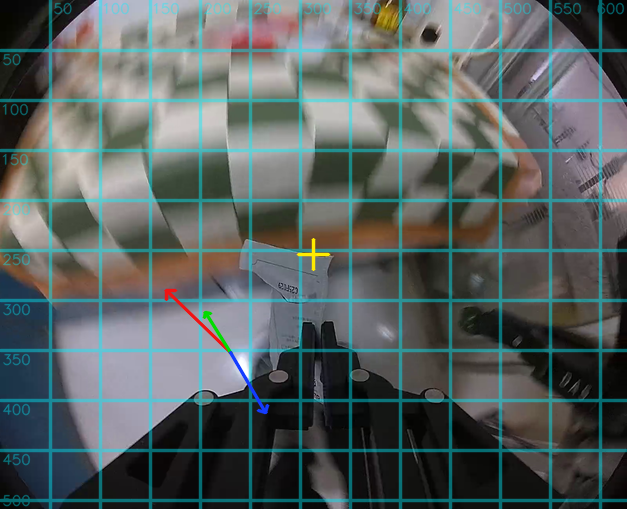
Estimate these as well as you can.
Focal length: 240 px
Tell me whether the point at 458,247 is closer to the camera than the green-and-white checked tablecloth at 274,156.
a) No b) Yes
a
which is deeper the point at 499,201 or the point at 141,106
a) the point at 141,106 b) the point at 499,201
b
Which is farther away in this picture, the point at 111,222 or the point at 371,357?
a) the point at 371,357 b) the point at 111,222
a
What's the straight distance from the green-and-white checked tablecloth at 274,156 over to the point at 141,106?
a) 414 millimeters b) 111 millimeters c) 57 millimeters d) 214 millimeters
d
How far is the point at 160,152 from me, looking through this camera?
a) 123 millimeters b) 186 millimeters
b
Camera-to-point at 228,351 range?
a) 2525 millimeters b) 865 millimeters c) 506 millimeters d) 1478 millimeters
b
